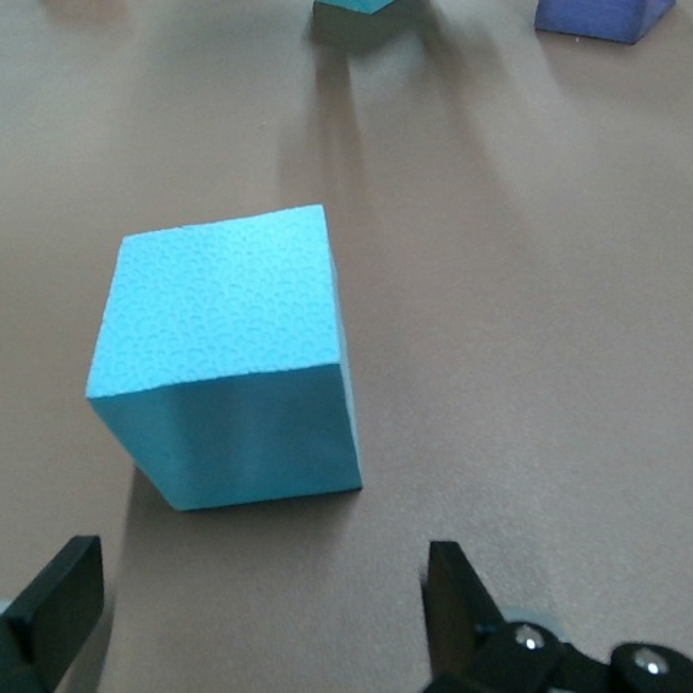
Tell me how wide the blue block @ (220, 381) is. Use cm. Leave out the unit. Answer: 6.1
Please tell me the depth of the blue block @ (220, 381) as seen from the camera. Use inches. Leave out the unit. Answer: 5.1
